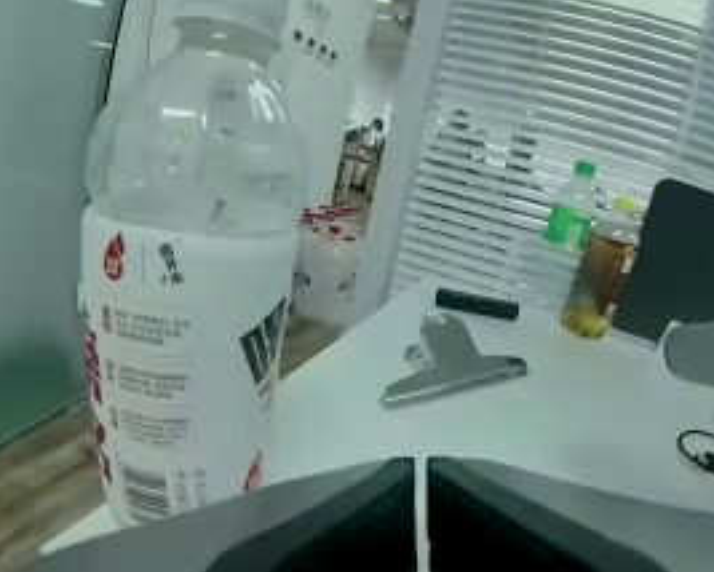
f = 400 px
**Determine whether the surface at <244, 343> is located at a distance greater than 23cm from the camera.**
Nope.

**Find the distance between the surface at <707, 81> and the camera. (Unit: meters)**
Around 0.446m.

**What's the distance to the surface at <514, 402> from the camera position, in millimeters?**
Around 335mm.

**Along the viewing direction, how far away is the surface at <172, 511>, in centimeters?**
Around 11.7cm.

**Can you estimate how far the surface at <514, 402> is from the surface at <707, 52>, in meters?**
Around 0.635m.

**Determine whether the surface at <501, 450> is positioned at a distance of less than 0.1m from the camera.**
Nope.

